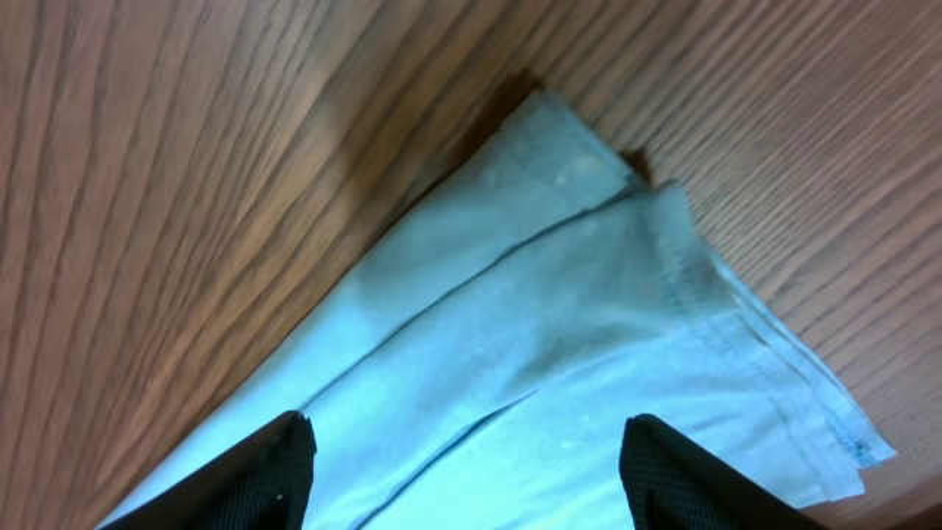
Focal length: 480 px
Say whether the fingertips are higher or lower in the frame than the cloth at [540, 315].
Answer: lower
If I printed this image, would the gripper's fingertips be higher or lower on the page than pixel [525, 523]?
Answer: higher
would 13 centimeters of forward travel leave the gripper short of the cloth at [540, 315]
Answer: no
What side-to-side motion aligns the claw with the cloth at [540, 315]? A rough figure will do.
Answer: 1 inch to the right
